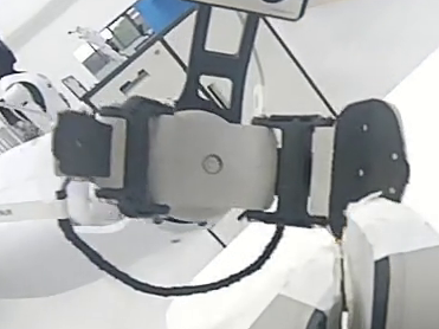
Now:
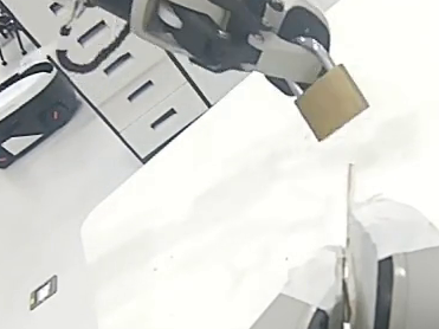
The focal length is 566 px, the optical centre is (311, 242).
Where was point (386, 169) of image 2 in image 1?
out of view
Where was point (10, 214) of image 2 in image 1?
[109, 310]
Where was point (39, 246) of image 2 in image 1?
out of view
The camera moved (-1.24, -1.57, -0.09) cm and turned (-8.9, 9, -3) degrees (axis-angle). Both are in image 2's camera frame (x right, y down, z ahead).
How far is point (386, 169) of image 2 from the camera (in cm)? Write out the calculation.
Same point in image 1: out of view, so can't triangulate
Depth ≈ 41.4 cm
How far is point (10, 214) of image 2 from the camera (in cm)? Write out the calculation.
Same point in image 1: (109, 310)
Lens distortion: too large to triangulate
Depth ≈ 317.3 cm
